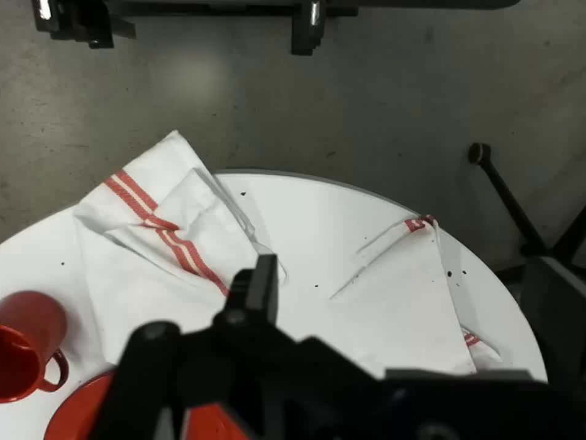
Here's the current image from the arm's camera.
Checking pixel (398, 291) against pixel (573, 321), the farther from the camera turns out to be pixel (398, 291).
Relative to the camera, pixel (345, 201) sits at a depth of 507 millimetres.
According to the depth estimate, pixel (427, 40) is 1172 millimetres from the camera.
